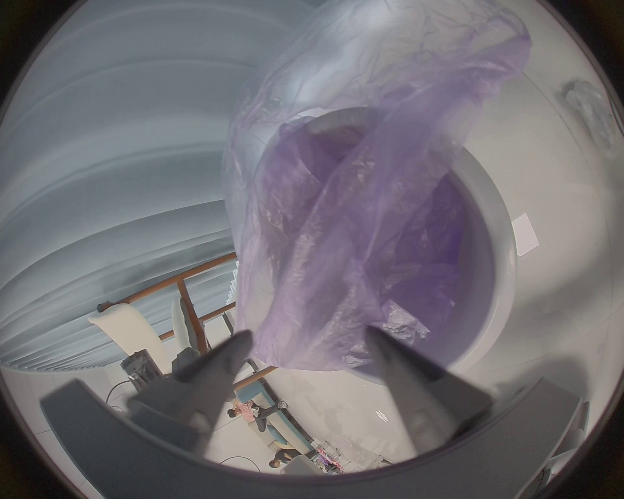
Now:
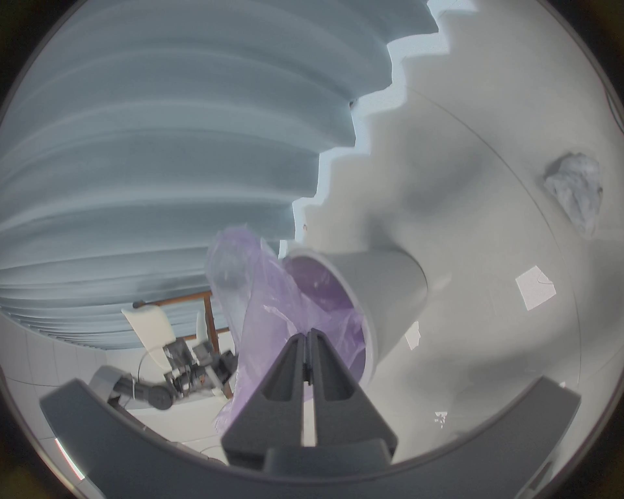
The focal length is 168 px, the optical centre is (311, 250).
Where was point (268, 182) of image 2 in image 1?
[234, 110]
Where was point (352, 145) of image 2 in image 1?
[341, 59]
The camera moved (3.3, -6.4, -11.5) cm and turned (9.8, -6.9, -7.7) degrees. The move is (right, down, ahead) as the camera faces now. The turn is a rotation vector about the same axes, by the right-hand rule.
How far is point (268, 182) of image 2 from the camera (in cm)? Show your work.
In image 1: (234, 110)
Lens distortion: too large to triangulate
Depth by eye ~ 44.1 cm
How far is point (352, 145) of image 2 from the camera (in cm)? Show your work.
In image 1: (341, 59)
Lens distortion: too large to triangulate
Depth by eye ~ 38.7 cm
